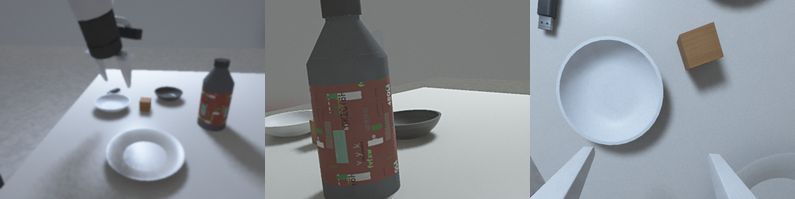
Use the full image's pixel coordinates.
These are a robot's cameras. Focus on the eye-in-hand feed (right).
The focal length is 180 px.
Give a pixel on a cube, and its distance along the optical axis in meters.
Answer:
(700, 46), 0.152 meters

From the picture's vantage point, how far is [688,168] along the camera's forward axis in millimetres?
190

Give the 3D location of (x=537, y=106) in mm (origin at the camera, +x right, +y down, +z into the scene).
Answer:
(-131, 7, 183)

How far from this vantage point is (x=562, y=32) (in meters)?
0.177

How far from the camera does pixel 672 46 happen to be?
0.588 ft

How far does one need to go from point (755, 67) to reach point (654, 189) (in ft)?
0.528

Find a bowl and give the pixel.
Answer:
(609, 90)

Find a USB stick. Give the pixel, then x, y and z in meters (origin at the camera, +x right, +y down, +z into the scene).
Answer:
[547, 5], at (-0.105, -0.085, 0.165)

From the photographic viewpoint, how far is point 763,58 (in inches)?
7.12

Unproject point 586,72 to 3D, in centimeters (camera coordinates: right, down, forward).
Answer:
(-7.4, -2.6, 17.4)

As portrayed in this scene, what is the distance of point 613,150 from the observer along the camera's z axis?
0.188 metres

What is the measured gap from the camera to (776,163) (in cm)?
17.6

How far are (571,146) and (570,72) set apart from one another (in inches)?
3.13

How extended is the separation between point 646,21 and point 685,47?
0.053 meters

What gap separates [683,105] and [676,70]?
0.115 feet

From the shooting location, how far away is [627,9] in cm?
17.6

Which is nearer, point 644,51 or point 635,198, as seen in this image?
point 644,51

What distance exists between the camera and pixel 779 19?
178 mm

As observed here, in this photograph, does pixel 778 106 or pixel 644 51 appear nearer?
pixel 644 51
